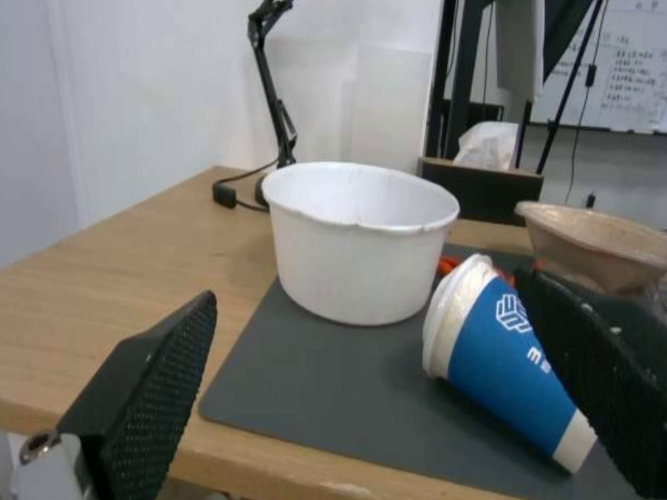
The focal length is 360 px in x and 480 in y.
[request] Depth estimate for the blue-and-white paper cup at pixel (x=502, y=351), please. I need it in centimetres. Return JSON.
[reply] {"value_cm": 24.7}
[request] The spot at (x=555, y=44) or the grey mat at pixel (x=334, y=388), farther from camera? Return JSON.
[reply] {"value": "spot at (x=555, y=44)"}
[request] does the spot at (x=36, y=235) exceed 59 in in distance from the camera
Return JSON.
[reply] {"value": false}
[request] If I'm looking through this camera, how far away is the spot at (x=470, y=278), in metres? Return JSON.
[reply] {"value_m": 0.274}
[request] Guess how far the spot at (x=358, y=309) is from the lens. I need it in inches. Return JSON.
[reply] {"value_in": 14.4}
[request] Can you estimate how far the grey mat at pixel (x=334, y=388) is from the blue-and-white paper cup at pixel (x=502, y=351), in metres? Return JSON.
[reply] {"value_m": 0.132}
